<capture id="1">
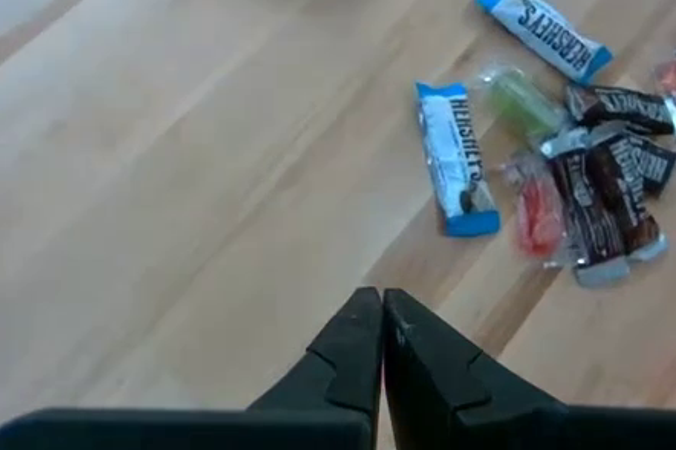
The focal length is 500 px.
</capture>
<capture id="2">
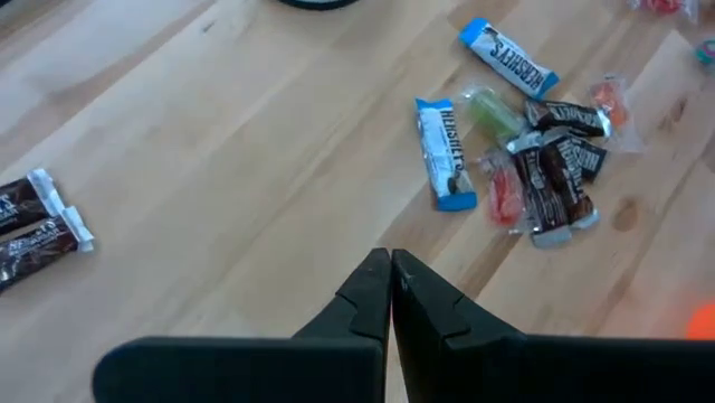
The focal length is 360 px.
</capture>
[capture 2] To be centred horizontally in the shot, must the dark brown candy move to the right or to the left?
left
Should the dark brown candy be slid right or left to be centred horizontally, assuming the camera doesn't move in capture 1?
left
